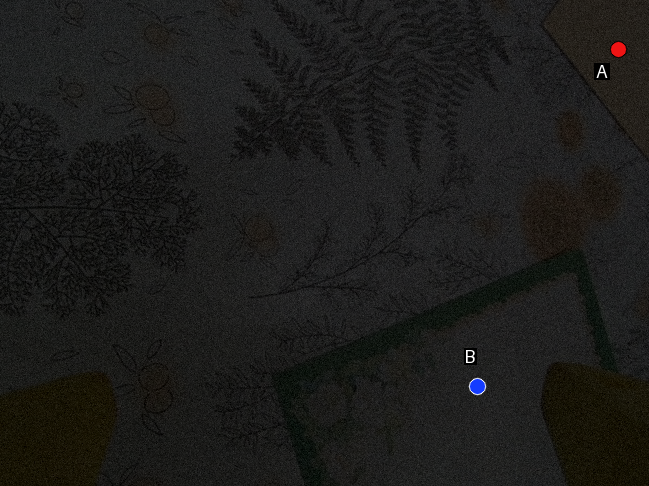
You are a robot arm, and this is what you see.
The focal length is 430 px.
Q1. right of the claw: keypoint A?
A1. Yes.

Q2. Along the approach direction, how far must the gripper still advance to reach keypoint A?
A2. 0.209 meters.

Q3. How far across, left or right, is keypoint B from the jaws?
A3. Right 0.069 meters.

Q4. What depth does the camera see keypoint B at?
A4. 0.187 meters.

